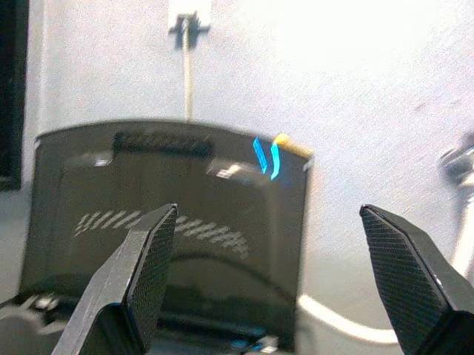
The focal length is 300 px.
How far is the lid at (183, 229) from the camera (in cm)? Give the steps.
True size ≈ 40.0 cm
Edge pixels: (31, 211), (301, 243)
Size in pixels = sqrt((301 - 31)^2 + (243 - 211)^2) = 272 px
Depth = focal length * true size / size in pixels = 300 * 40.0 / 272 = 44.1 cm
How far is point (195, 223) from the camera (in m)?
0.419
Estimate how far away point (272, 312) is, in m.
0.408
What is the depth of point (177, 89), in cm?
57.5
